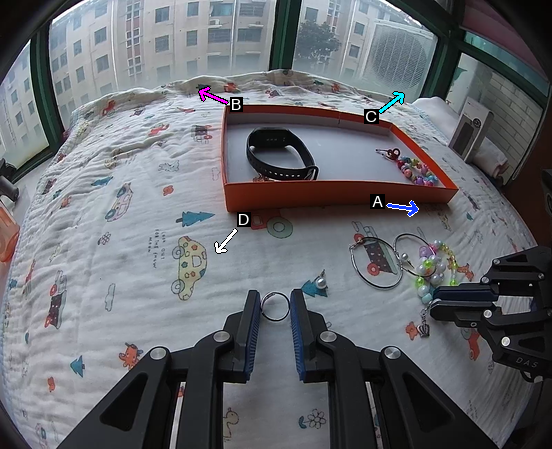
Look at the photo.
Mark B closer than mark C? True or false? True
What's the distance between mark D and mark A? 0.220 metres
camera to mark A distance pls That's 0.208 metres.
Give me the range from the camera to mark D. That's 0.152 metres.
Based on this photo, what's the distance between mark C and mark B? Best guess: 0.685 metres.
